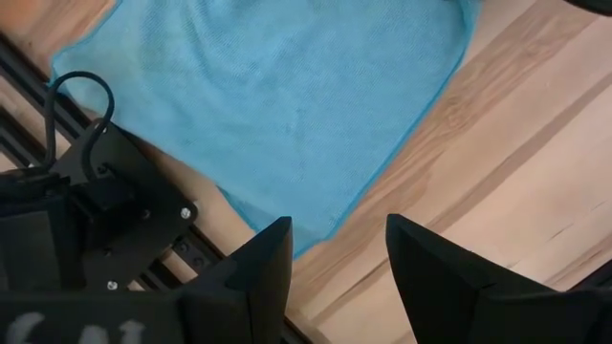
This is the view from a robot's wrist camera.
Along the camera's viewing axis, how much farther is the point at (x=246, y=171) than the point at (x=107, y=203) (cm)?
5.8
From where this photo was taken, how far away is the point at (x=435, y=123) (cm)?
28.2
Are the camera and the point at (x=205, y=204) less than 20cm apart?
nope
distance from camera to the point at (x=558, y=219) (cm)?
29.0
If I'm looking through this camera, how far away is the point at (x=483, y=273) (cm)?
6.3
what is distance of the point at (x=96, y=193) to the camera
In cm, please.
23.5
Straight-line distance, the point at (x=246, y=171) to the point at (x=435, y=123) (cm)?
18.1
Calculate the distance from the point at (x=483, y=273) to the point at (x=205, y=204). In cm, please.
28.0
